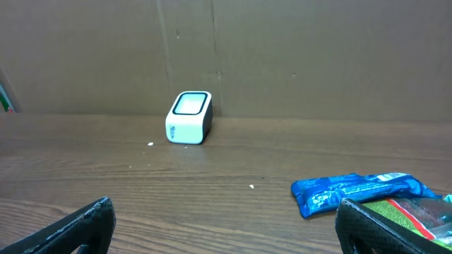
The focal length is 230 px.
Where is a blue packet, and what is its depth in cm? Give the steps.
Position in the image: (319, 192)
Edges: (297, 200), (420, 181)
Span in pixels = √((420 − 297)² + (200 − 181)²) = 124 px
True span ≈ 17.3 cm
Depth = focal length × true span ÷ span in pixels = 230 × 17.3 ÷ 124 = 32.1 cm
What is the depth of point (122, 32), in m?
0.622
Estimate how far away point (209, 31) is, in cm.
56.9
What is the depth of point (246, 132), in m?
0.562
